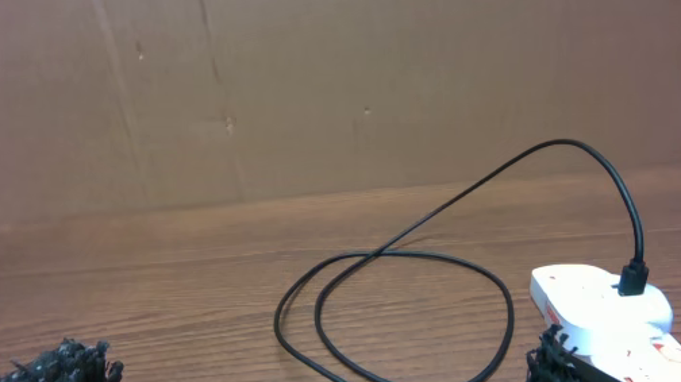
1. please estimate depth for the spot at x=365, y=104
The camera is 602 millimeters from the spot at x=365, y=104.
2. How far does the camera sit from the spot at x=172, y=296?
Roughly 450 millimeters.
3. what depth is the spot at x=418, y=375 at
That's 325 millimeters.
4. What is the depth value of the spot at x=361, y=185?
646 millimeters from the camera.
